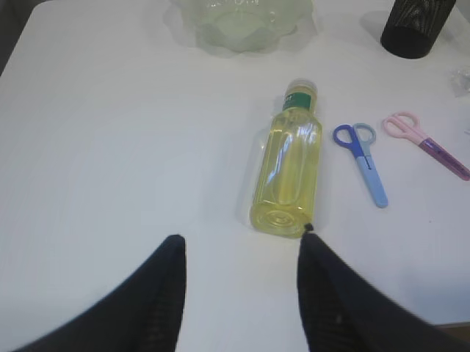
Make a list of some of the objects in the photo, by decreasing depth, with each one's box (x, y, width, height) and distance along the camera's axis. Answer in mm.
1. clear plastic object: [176, 0, 137, 52]; 616 mm
2. black cup: [380, 0, 76, 59]; 541 mm
3. pink scissors: [383, 111, 87, 70]; 467 mm
4. blue scissors: [333, 123, 55, 85]; 448 mm
5. yellow bottle: [250, 80, 72, 158]; 347 mm

